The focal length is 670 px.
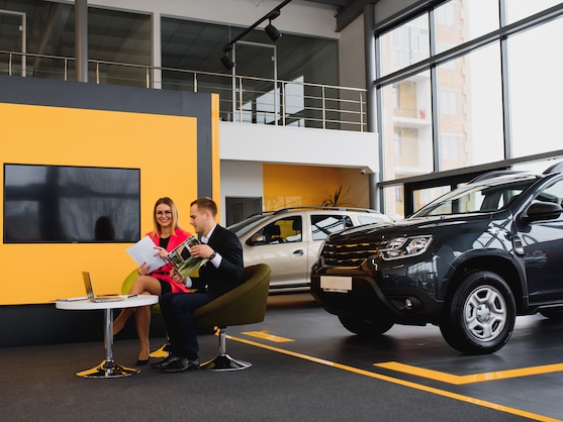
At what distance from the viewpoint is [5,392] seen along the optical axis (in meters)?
4.25

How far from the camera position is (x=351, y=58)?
16.4 metres

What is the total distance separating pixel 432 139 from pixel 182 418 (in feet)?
38.1

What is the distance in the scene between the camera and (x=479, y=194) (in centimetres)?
609

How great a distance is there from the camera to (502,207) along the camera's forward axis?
5588mm

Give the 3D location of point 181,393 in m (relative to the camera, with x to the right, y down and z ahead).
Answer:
(-0.62, 1.12, 4.14)

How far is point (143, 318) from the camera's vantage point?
5.32 meters

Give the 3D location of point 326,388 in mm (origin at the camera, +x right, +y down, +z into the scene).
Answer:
(281, 1097, 4173)

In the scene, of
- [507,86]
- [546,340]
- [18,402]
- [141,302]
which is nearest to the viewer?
[18,402]

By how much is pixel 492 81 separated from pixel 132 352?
9.30m

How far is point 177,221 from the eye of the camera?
5.57 meters

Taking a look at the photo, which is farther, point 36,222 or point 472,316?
point 36,222

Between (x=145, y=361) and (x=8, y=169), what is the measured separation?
2.45m

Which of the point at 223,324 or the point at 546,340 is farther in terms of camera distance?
the point at 546,340

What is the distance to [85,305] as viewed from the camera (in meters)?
4.43

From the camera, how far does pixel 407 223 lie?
17.7 ft

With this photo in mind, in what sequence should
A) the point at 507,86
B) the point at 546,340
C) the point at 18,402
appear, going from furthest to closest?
the point at 507,86 > the point at 546,340 > the point at 18,402

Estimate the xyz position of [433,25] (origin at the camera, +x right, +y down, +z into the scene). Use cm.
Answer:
(314, -384, 1402)

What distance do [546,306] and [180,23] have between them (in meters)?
11.3

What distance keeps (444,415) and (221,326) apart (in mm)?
1874

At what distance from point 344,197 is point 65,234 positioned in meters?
10.4

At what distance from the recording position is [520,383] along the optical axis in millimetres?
4196

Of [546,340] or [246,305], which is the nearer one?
[246,305]
